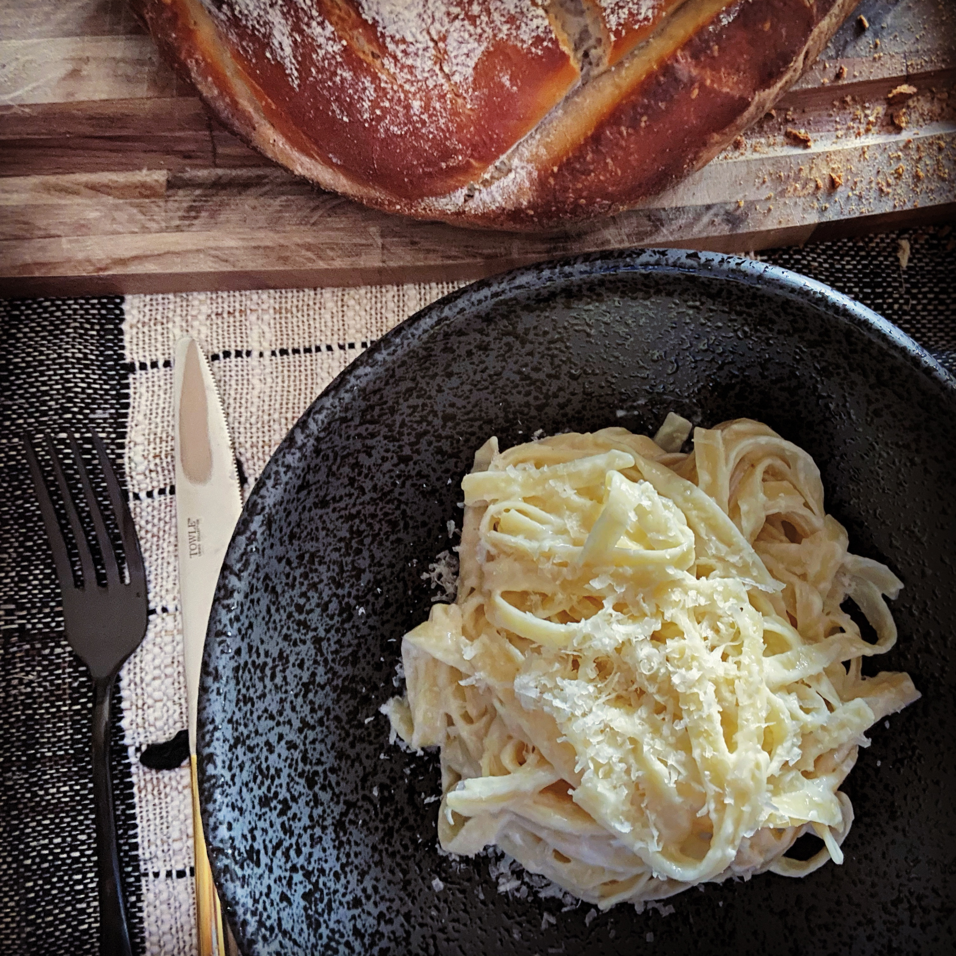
Question: wondering how long the fork tine at x=50, y=519 is
(in centimeters) Number only.
Answer: 4.8

Question: What's nearer the camera in this picture, the fettuccine pasta or the fork tine at x=50, y=519?
Answer: fettuccine pasta

Question: gripper aperture needed for the fork tine at x=50, y=519? (in centimeters) Number only.
Answer: 0.4

